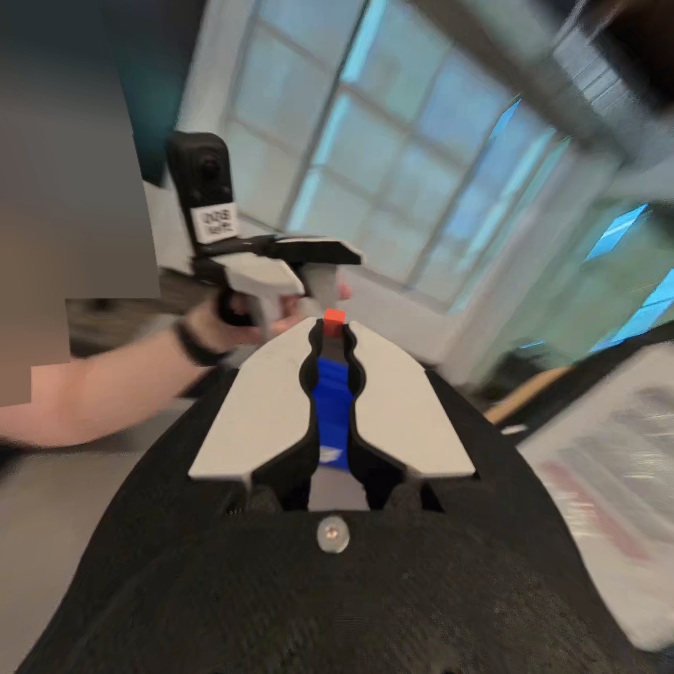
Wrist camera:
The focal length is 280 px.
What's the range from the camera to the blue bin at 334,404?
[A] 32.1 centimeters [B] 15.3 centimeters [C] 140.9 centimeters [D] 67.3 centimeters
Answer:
[D] 67.3 centimeters
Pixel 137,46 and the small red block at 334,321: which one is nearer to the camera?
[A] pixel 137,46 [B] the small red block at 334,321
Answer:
[B] the small red block at 334,321
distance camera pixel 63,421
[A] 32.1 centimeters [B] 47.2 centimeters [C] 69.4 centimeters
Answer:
[A] 32.1 centimeters
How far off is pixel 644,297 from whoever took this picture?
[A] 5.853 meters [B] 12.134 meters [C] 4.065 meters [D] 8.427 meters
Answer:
[C] 4.065 meters
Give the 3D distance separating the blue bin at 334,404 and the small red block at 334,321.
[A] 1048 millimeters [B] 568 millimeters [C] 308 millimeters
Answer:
[B] 568 millimeters
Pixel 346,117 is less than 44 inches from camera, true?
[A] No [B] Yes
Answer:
[A] No
